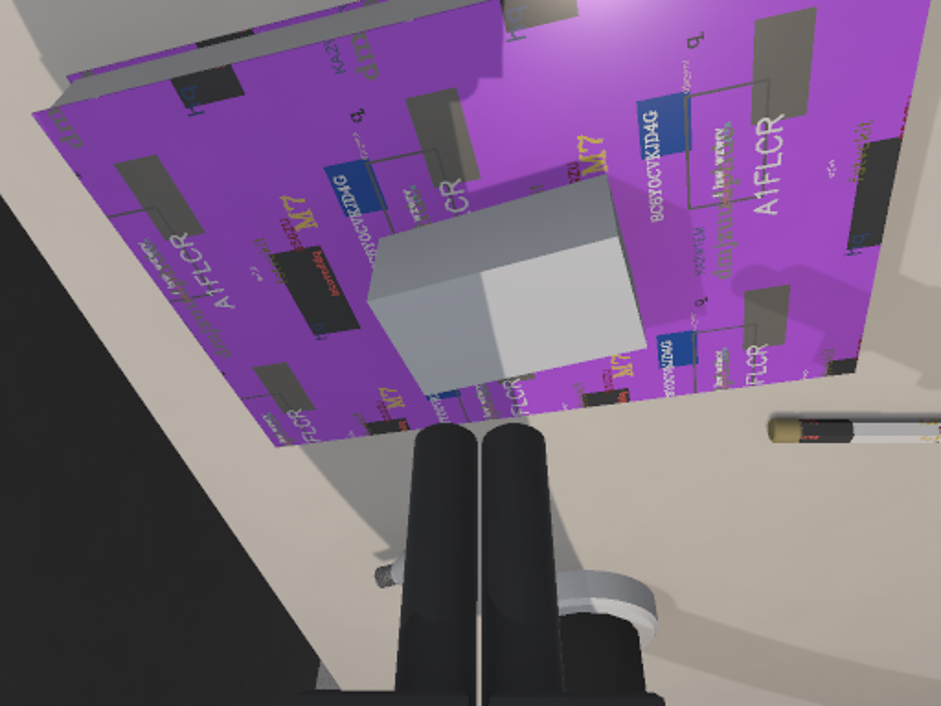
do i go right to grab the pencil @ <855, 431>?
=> yep
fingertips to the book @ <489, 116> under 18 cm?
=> yep
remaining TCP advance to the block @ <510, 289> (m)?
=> 0.070 m
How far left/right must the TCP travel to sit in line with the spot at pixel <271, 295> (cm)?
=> left: 7.0 cm
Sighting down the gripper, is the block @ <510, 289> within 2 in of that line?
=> yep
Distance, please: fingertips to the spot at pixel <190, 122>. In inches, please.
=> 5.0 in
